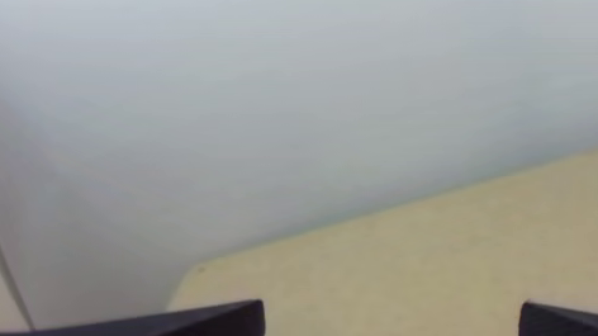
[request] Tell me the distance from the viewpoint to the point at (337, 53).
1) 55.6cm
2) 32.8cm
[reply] 1
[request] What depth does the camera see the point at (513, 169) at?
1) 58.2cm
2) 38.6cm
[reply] 1
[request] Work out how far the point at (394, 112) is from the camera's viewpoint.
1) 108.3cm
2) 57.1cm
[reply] 2
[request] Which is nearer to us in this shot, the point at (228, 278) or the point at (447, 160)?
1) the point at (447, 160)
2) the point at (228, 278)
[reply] 2
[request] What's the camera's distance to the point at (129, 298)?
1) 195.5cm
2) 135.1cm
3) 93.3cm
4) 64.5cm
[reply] 4
